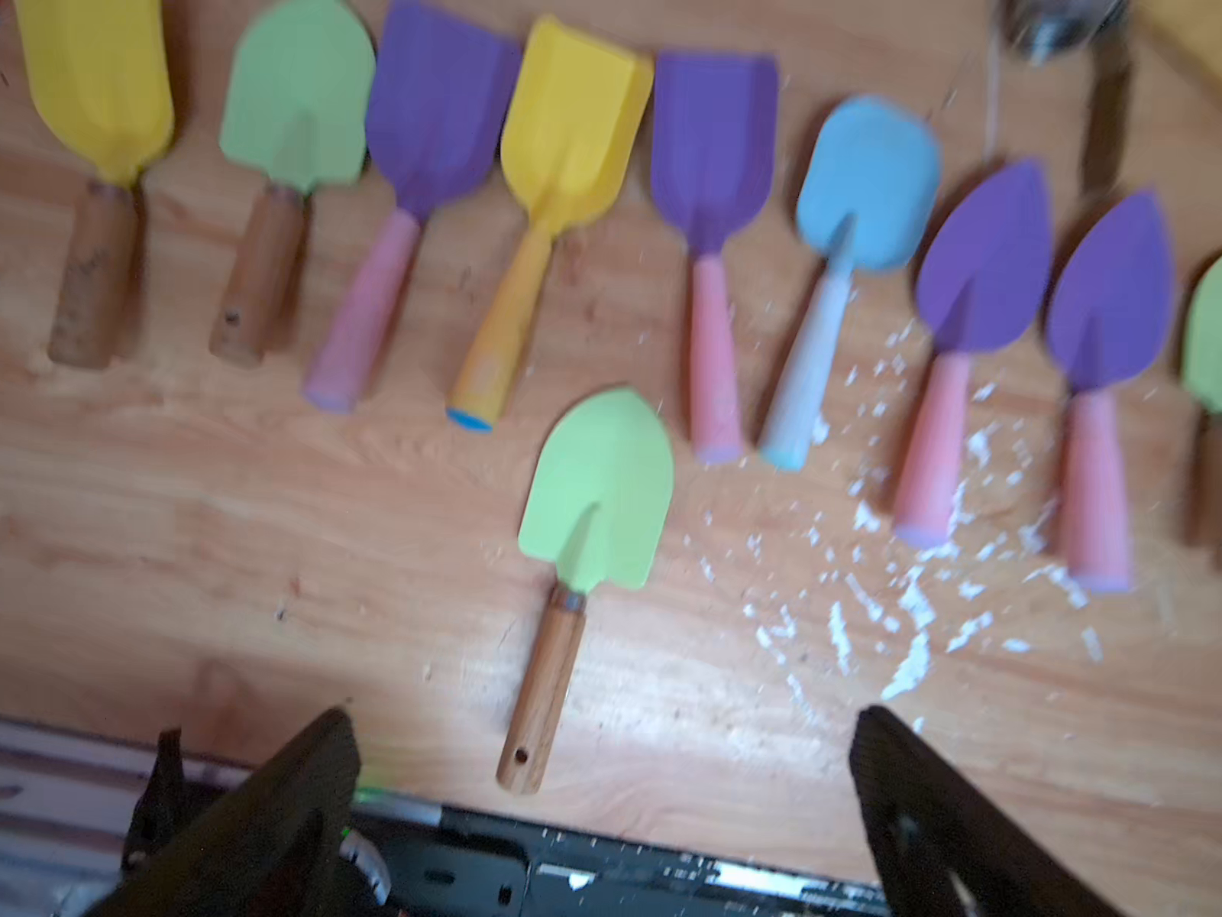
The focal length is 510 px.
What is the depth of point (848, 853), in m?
0.287
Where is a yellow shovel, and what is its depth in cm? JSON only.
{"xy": [94, 46], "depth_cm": 26.3}
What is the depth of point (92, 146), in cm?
26.7
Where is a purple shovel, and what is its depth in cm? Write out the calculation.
Position in the image: (715, 109)
Opposite edges: (701, 460), (717, 53)
Size in the image = sqrt((717 - 701)**2 + (460 - 53)**2) = 407 px
Actual size ~ 20.5 cm
Depth = focal length * actual size / size in the image = 510 * 20.5 / 407 = 25.7 cm
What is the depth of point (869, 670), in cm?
29.1
